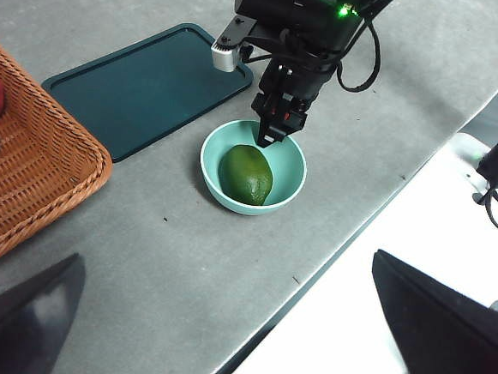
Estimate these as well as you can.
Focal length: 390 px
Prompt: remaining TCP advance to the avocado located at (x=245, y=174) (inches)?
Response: 12.1 inches

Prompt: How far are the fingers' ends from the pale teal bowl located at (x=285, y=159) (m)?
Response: 0.364 meters

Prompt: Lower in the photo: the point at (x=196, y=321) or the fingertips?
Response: the point at (x=196, y=321)

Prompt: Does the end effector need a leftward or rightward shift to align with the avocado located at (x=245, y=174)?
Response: right

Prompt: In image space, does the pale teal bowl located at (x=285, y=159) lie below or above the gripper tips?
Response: above

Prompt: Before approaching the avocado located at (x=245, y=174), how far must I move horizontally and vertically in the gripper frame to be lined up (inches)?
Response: right: 0.6 inches, down: 3.6 inches

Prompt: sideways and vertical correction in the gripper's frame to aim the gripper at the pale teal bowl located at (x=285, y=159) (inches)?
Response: right: 2.7 inches, down: 3.4 inches

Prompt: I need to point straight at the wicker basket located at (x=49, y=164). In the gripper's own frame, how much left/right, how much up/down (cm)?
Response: left: 20.9 centimeters, down: 8.2 centimeters

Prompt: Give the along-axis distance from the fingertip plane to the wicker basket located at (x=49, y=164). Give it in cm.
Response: 31.7 centimeters

